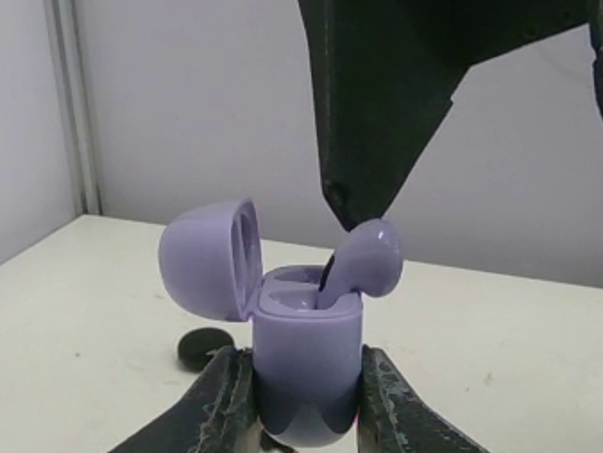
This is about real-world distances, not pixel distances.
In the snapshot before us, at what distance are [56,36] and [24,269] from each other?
0.288 m

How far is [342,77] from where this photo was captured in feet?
0.498

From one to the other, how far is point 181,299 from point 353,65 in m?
0.064

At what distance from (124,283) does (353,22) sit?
616mm

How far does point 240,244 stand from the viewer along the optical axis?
0.439 ft

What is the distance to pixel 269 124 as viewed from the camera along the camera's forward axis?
0.830 meters

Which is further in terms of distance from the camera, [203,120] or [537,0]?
[203,120]

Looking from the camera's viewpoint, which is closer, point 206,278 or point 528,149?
point 206,278

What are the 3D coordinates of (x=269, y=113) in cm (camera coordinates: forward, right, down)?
(82.6, -3.7, -12.9)

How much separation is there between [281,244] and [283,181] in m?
0.078

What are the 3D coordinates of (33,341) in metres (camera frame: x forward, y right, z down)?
(0.632, -0.244, 0.104)

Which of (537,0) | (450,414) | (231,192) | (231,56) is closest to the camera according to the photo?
(537,0)

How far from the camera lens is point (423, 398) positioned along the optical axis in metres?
0.554

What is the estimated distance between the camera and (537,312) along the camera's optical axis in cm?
67.6

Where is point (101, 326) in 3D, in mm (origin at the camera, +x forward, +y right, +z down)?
(655, -188, 94)

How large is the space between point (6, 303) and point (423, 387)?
0.418 meters

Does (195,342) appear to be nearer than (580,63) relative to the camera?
Yes

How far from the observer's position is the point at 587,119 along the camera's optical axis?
0.714 m

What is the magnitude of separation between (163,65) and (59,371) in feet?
1.343

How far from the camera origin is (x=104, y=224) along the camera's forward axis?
2.884 ft

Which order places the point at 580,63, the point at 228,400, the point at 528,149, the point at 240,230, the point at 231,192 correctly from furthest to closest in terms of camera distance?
the point at 231,192
the point at 528,149
the point at 580,63
the point at 240,230
the point at 228,400

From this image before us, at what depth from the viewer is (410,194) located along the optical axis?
2.643ft

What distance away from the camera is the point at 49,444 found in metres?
0.500
